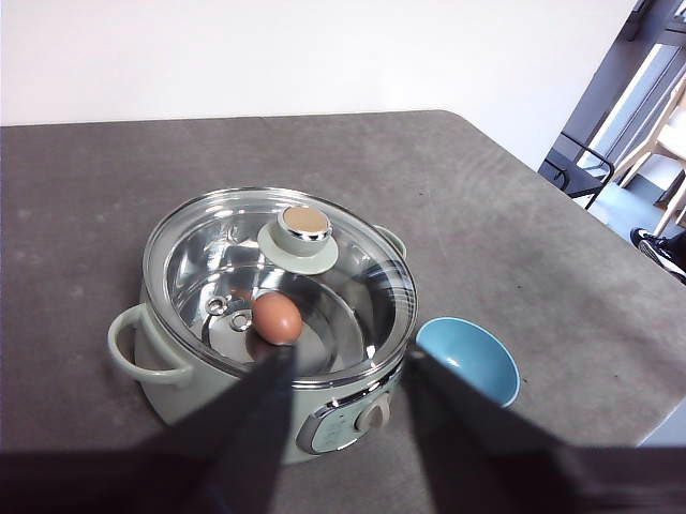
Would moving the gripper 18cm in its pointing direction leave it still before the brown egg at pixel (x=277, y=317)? Yes
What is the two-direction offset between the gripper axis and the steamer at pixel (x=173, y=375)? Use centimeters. It's 12.6cm to the left and 12.8cm down.
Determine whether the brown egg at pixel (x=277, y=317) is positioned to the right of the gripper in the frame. No
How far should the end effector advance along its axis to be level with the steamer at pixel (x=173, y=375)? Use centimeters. Still 18.1cm.
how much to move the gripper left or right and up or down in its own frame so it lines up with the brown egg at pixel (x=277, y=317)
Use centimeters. It's 7.0cm to the left and 14.3cm down.
